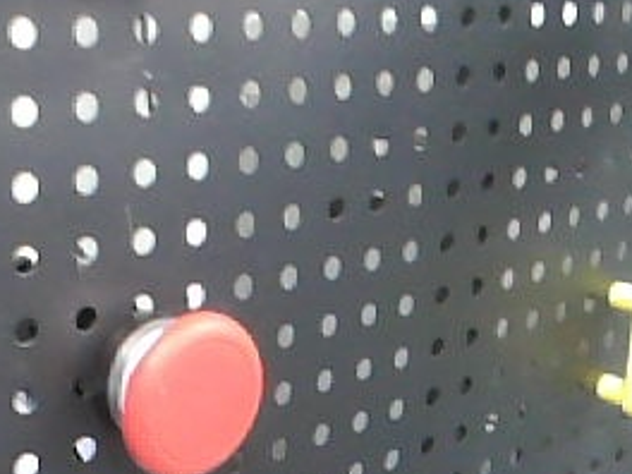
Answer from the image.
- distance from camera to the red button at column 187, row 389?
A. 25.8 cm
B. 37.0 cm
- A
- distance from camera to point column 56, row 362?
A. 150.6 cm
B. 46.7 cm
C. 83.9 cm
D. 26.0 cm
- D
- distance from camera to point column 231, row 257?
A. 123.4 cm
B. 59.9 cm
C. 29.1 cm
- C
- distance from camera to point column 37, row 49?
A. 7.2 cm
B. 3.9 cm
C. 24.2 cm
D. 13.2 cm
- C
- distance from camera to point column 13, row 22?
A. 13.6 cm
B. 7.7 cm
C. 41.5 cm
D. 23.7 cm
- D
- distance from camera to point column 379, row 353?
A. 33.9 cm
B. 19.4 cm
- A
